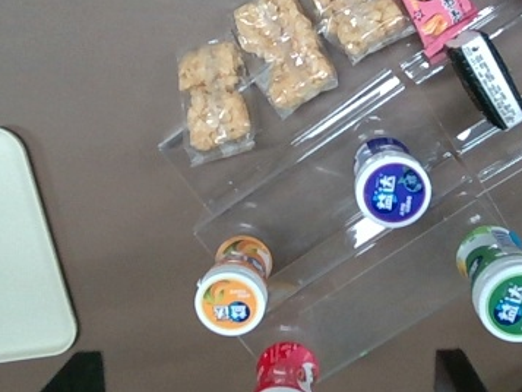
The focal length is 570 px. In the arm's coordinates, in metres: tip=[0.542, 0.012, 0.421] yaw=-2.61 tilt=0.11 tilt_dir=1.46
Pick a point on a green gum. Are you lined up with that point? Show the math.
Green gum: at (516, 294)
Going straight down, the gripper lands at: (330, 123)
Error right in the picture ≈ 0.126 m
Error up in the picture ≈ -0.079 m
Picture right, in the arm's axes = (cos(yaw), sin(yaw)) = (cos(-2.61), sin(-2.61)) = (-0.862, -0.507)
Picture up, in the arm's axes = (-sin(yaw), cos(yaw)) = (0.507, -0.862)
Move = error right * picture right + error up * picture up = 0.126 * (-0.862, -0.507) + (-0.079) * (0.507, -0.862) = (-0.149, 0.004) m
Target = tip + move = (0.542, 0.012) + (-0.149, 0.004) = (0.393, 0.016) m
Distance to move = sqrt((-0.149)^2 + 0.004^2) = 0.149 m
Lined up (within 0.02 m)? 0.149 >= 0.02, so no
